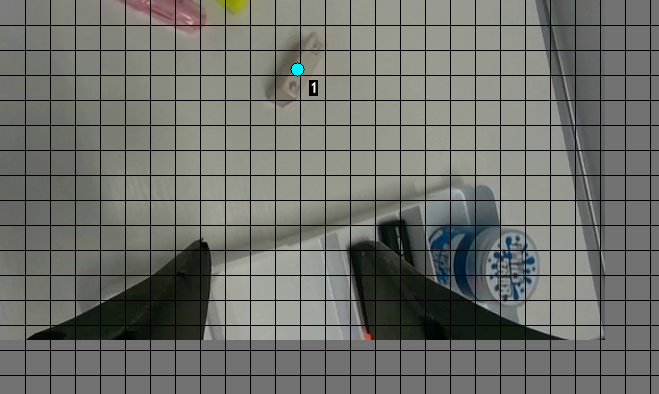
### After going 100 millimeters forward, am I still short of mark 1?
Yes

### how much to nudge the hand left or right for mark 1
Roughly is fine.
Right by 6 millimeters

